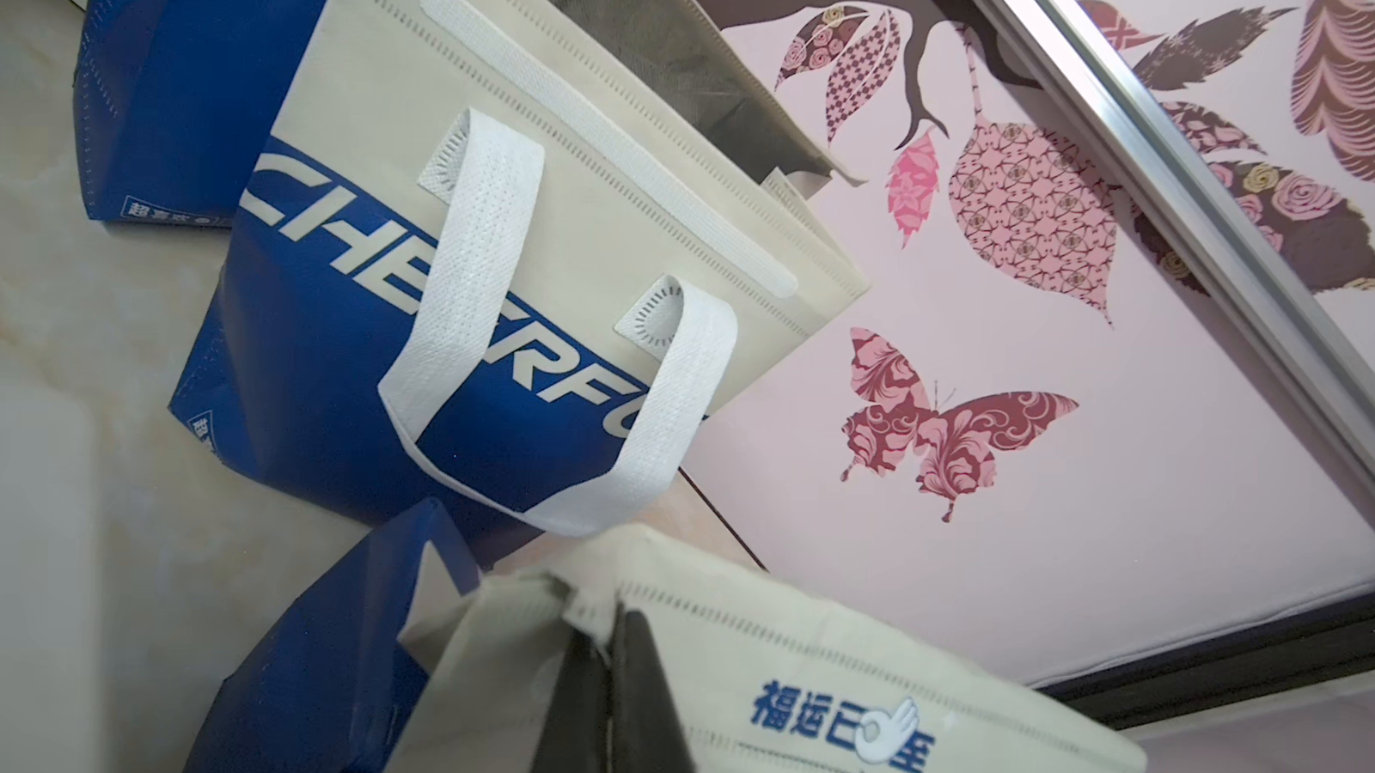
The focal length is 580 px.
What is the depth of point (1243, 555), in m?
0.461
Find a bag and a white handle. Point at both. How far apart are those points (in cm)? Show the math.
Bag: pixel (450, 83), depth: about 18.2 cm
White handle: pixel (502, 158), depth: about 17.9 cm
Offset in the image plane: about 2.8 cm
Depth offset = 18.2 - 17.9 = 0.3 cm
Distance = sqrt(offset in the image plane^2 + depth offset^2) = sqrt(2.8^2 + 0.3^2) = 2.8 cm
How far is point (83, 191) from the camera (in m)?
0.303
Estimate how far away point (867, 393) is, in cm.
52.3
